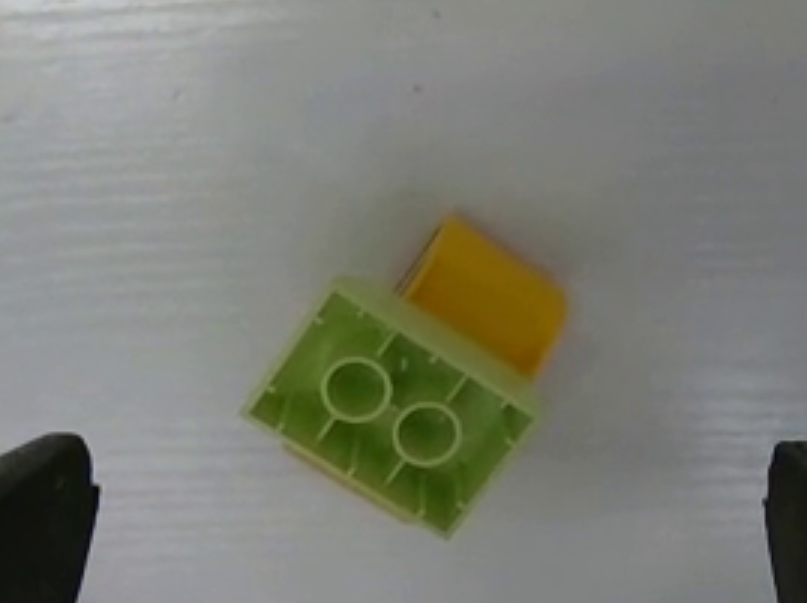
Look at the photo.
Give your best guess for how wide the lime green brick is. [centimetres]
4.5
